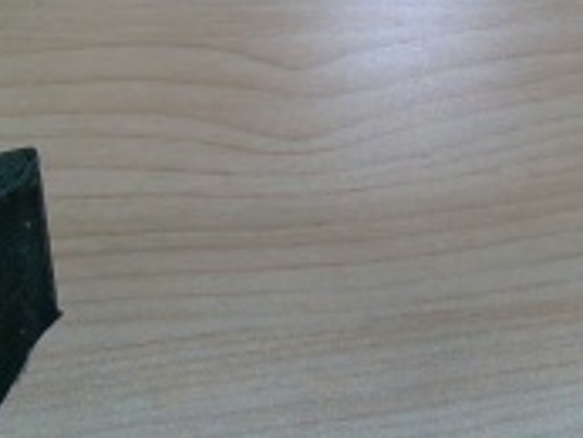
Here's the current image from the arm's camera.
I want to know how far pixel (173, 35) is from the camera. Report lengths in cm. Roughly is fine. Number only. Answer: 21
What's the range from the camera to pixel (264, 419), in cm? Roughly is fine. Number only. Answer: 14
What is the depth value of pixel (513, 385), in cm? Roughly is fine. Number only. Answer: 15
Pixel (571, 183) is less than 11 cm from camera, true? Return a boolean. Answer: False
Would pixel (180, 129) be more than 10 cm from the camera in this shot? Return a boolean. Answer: True
